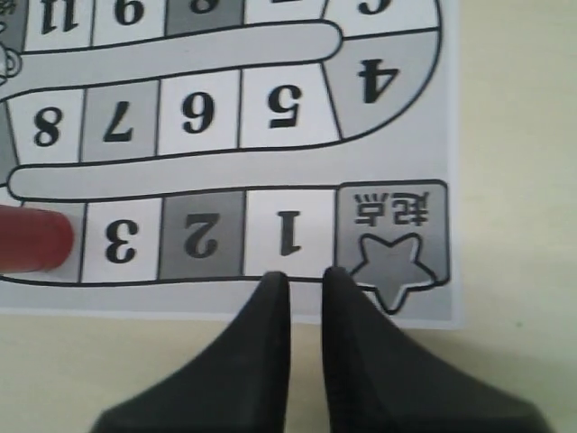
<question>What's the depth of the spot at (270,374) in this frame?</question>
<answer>7.0 centimetres.</answer>
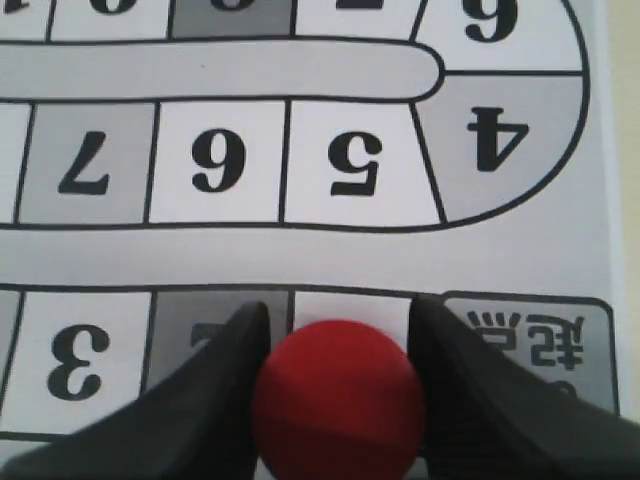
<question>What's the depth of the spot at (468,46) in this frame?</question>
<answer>17.5 centimetres.</answer>
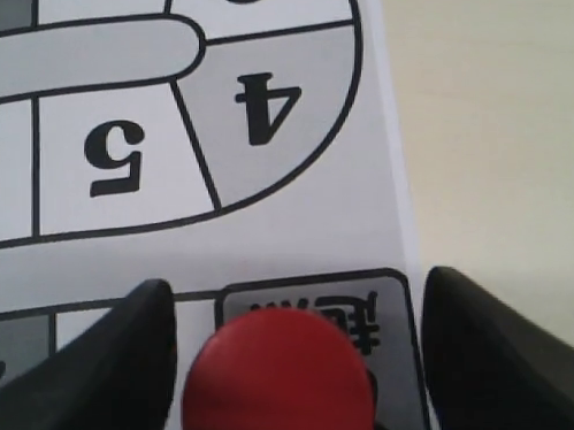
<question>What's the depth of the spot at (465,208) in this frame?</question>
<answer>15.9 centimetres.</answer>
